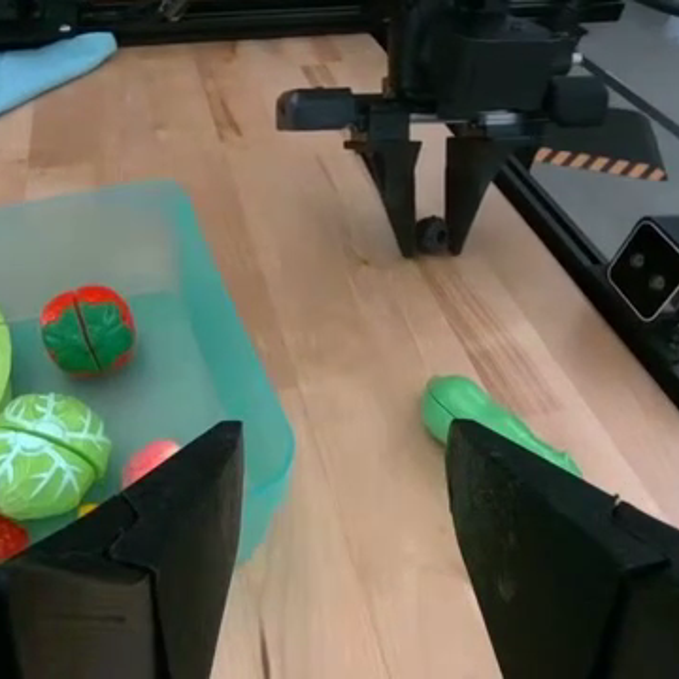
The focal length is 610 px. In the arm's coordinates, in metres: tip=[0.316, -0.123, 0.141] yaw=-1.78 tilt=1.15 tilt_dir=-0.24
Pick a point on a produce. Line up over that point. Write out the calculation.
Produce: at (38, 453)
Going straight down, the gripper lands: below the picture
Error right in the picture ≈ -0.098 m
Error up in the picture ≈ 0.070 m
Picture right, in the arm's axes = (cos(yaw), sin(yaw)) = (cos(-1.78), sin(-1.78)) = (-0.208, -0.978)
Picture up, in the arm's axes = (-sin(yaw), cos(yaw)) = (0.978, -0.208)
Move = error right × picture right + error up × picture up = -0.098 × (-0.208, -0.978) + 0.070 × (0.978, -0.208) = (0.089, 0.081) m
New position = tip + move = (0.316, -0.123) + (0.089, 0.081) = (0.405, -0.042) m
Distance to move = √(0.089² + 0.081²) = 0.120 m
Already lined up (within 0.02 m)? 0.120 ≥ 0.02, so no
